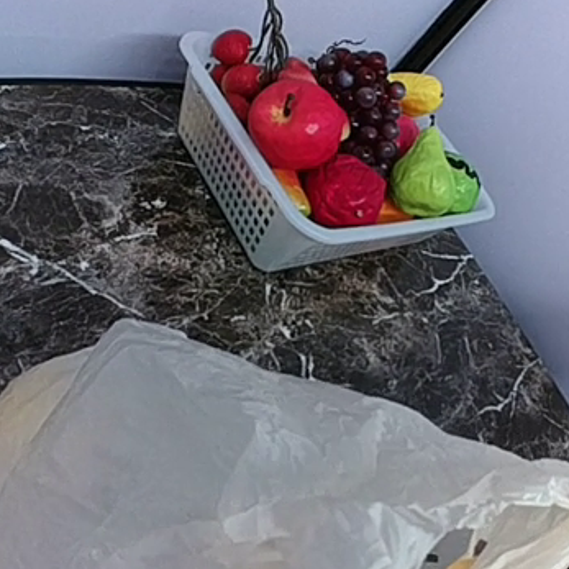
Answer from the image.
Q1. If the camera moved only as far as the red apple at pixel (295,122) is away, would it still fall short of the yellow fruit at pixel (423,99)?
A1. yes

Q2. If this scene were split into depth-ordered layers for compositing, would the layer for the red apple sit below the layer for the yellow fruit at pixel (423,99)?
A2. no

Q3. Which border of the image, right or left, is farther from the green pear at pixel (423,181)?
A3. left

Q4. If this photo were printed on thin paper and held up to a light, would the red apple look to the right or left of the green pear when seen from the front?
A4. left

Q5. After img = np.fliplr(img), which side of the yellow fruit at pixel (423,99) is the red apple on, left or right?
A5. right

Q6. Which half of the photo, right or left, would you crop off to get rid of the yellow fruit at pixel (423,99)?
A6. right

